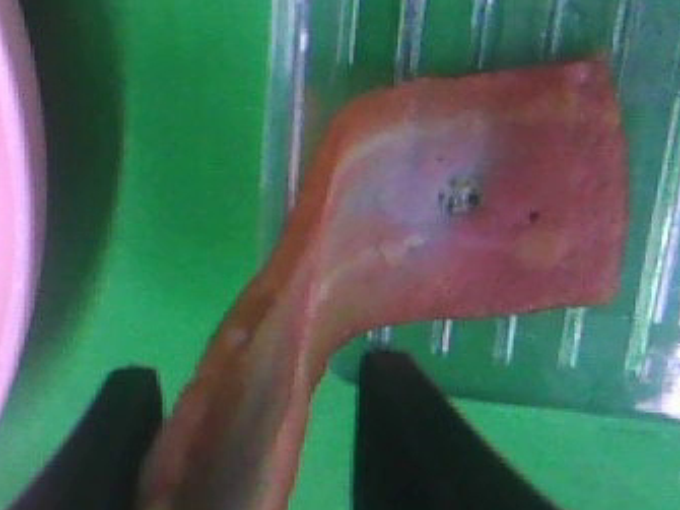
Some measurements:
Guess how far the spot at pixel (153, 122) is from the lens. Answer: Approx. 6.9 inches
Depth estimate for the spot at pixel (122, 70), please. Answer: Approx. 6.8 inches
Say whether the spot at pixel (400, 395) sits closer to the lens than the spot at pixel (191, 177) does. Reply YES or NO. Answer: YES
How long would a straight line from the spot at pixel (400, 395) to the spot at pixel (585, 135) be? Answer: Approx. 3.0 inches
Distance of the spot at pixel (585, 135) from camera < 14 inches? Reply YES or NO. Answer: YES
What's the camera depth reading for the spot at pixel (396, 328)? Answer: Approx. 7.3 inches
How far back from the lens is the spot at pixel (510, 403)? Answer: Approx. 7.5 inches
what is distance between the spot at pixel (396, 328) and the spot at pixel (191, 177) Answer: Approx. 1.8 inches
